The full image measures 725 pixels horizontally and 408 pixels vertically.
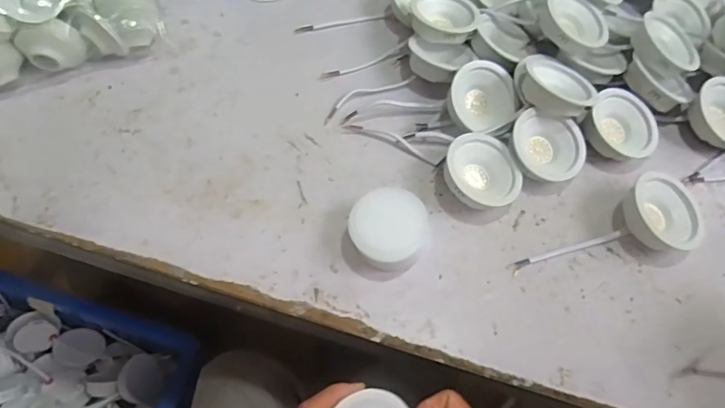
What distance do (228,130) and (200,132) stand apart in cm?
2.7

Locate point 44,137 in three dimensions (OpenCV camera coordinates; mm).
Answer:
(-304, -64, 502)

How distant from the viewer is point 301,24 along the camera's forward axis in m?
0.57

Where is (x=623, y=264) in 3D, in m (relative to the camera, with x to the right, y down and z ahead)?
(0.226, 0.052, 0.452)

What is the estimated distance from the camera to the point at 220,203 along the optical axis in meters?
0.47

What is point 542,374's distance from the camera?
403mm

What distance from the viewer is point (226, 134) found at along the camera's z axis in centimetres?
50.9

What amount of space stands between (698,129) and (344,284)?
1.220 feet

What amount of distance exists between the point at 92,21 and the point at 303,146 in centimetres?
23.9

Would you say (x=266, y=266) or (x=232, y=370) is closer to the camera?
(x=266, y=266)

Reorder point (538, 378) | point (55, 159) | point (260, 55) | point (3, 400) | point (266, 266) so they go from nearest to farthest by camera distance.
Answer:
point (538, 378) → point (266, 266) → point (55, 159) → point (260, 55) → point (3, 400)

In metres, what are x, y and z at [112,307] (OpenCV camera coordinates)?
(-0.365, 0.151, 0.764)

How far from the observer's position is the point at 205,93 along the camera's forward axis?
53.2 cm

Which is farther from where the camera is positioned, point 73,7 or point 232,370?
point 232,370

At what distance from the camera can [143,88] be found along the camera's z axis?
0.53 m

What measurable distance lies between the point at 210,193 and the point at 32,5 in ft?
0.83

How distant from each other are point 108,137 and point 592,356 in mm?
470

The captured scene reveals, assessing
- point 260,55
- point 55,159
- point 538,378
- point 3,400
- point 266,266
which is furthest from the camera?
point 3,400

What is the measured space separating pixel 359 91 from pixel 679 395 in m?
0.38

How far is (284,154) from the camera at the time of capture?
0.50 meters

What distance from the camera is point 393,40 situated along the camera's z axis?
1.883 ft

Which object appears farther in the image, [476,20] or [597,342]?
[476,20]

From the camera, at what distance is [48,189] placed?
475mm
